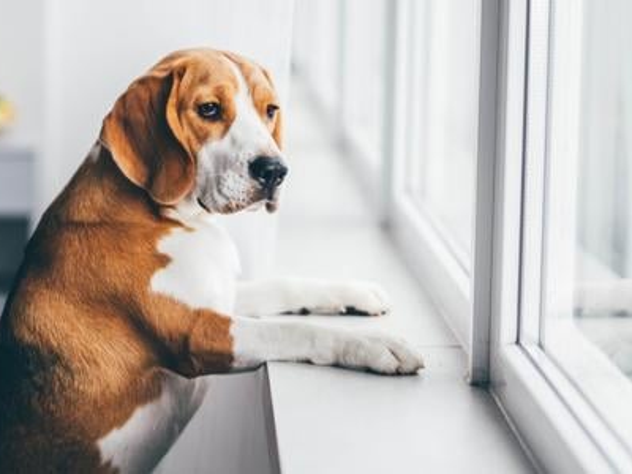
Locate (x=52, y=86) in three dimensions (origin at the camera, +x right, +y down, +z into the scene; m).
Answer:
(-0.29, -0.16, 1.46)

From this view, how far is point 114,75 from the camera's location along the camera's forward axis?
143 cm

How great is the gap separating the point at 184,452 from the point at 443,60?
94 cm

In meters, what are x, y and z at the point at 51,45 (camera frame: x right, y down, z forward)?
(-0.29, -0.21, 1.47)

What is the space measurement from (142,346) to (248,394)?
184mm

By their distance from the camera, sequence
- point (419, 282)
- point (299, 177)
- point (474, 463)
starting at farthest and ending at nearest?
point (299, 177) > point (419, 282) > point (474, 463)

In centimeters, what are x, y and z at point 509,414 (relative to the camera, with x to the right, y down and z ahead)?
(19, 17, 130)

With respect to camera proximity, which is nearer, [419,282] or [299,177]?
[419,282]

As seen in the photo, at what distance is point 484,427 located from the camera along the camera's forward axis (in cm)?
126

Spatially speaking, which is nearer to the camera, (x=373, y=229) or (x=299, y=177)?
(x=373, y=229)

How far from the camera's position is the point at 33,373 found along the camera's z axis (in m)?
1.24

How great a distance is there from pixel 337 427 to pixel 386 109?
1133 millimetres

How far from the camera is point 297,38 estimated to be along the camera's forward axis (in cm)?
471

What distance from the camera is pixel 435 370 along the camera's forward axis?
1.44 m

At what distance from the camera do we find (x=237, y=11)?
4.64 ft

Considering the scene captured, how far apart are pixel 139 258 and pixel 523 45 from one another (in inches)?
16.9

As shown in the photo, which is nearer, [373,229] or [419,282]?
[419,282]

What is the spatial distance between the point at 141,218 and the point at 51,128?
0.23m

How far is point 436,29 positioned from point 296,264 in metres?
0.48

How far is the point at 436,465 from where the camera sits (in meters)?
1.15

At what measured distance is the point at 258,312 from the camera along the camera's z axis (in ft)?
4.96

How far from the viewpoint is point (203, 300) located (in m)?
1.28

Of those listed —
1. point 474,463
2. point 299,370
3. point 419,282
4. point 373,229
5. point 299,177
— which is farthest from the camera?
point 299,177
